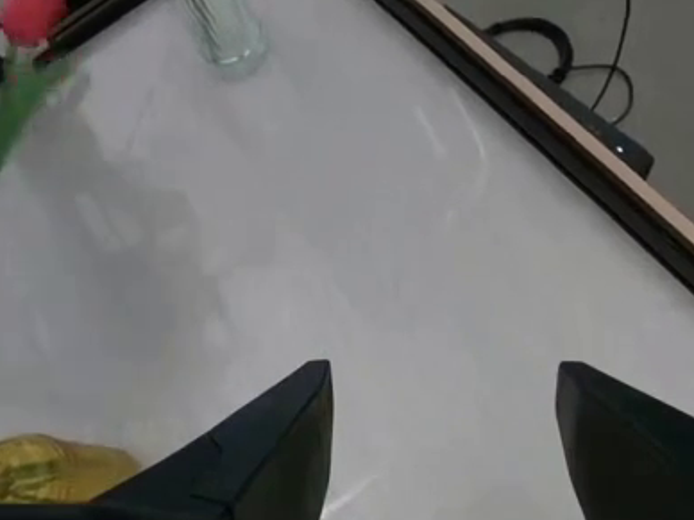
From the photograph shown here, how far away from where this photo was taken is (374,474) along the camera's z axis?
399 millimetres

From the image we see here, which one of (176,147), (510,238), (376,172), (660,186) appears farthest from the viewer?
(660,186)

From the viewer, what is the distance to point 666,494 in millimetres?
67

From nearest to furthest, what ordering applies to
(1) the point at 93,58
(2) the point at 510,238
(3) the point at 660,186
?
1. (2) the point at 510,238
2. (1) the point at 93,58
3. (3) the point at 660,186

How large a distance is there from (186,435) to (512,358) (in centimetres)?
24.9

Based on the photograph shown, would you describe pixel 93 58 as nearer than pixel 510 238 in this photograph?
No

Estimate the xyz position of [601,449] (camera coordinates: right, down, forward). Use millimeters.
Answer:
(38, 28, 83)

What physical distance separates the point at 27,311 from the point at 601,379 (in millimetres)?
543

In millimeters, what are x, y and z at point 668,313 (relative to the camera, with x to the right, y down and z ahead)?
(226, 38, 392)

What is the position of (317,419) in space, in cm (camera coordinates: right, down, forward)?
(-0.4, 2.5, 9.0)

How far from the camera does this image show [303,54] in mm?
573

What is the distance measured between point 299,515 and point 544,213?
404mm

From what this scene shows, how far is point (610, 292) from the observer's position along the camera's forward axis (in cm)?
40.8

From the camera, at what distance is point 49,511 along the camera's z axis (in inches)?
1.43

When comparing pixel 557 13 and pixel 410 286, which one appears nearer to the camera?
pixel 410 286

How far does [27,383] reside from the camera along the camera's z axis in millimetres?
501

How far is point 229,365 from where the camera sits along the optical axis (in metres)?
0.461

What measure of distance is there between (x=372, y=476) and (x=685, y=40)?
1471mm

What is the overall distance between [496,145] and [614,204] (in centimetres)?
10.8

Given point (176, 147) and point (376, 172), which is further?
point (176, 147)

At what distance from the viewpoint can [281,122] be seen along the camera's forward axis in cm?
54.8

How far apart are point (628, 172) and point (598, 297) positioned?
10.0cm

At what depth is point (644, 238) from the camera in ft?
1.350
